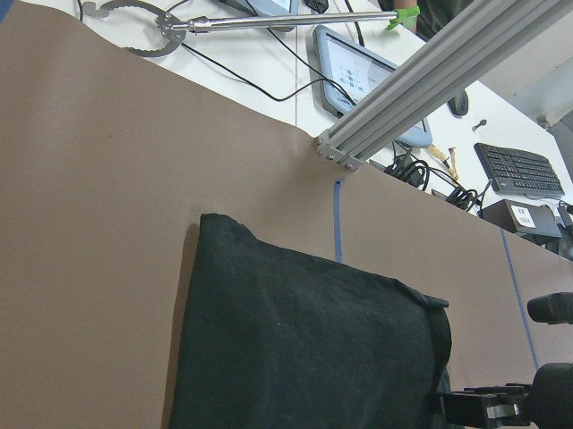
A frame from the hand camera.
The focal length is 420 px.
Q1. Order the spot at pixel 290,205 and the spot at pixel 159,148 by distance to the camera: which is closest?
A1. Weighing the spot at pixel 290,205 against the spot at pixel 159,148 for camera distance, the nearer is the spot at pixel 159,148.

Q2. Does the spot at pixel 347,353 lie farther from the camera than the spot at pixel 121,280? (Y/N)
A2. Y.

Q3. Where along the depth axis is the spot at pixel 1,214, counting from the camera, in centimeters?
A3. The z-distance from the camera to the spot at pixel 1,214 is 31.4 cm.

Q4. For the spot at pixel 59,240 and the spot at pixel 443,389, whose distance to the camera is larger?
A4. Given the spot at pixel 59,240 and the spot at pixel 443,389, the farther one from the lens is the spot at pixel 443,389.

